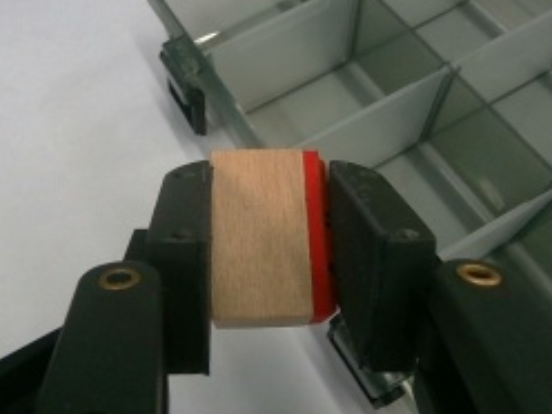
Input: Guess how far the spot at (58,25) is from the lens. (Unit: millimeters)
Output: 229 mm
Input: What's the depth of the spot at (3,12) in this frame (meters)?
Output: 0.235 m
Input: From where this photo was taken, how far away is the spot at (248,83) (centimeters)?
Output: 18.5 cm
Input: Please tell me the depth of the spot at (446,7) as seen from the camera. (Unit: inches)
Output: 8.5 in
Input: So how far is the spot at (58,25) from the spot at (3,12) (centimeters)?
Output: 3.4 cm
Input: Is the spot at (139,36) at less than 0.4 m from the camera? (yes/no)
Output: yes
